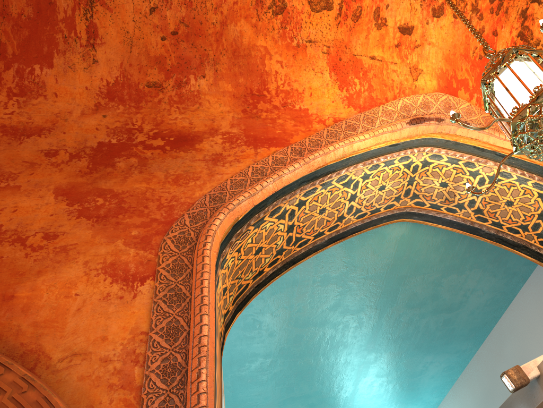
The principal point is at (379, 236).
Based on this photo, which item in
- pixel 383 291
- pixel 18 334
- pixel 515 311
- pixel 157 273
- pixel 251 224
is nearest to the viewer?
pixel 18 334

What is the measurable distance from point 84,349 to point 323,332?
14.0 feet

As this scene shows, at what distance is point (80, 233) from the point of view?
2557mm

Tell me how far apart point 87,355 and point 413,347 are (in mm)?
5688

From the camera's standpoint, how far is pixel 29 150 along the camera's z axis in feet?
9.57

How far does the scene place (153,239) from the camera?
2.63m

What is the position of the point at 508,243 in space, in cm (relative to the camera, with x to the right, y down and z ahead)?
(138, 8, 483)

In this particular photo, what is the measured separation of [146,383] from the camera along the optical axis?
205 centimetres

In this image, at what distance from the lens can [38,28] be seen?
10.6 feet

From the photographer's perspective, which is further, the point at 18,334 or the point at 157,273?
the point at 157,273

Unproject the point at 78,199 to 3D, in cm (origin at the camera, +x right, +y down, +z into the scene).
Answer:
(-182, -22, 273)

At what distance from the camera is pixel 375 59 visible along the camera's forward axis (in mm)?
4035

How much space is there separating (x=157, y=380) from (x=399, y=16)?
3463mm

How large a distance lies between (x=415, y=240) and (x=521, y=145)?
264 centimetres

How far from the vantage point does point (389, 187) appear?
435 centimetres

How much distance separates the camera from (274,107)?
369 centimetres

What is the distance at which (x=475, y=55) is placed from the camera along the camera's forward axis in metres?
4.33

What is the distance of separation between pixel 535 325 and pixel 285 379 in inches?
151

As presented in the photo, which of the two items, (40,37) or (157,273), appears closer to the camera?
(157,273)

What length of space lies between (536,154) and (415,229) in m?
2.42

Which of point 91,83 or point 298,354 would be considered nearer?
point 91,83

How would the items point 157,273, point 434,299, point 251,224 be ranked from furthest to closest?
1. point 434,299
2. point 251,224
3. point 157,273

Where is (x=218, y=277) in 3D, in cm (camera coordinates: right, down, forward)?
(-102, 26, 285)
